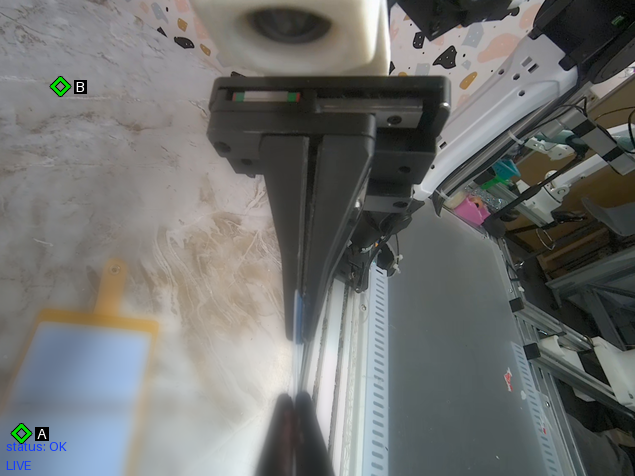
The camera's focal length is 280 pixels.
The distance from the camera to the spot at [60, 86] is 38 cm.
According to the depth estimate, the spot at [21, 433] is 19 cm from the camera.
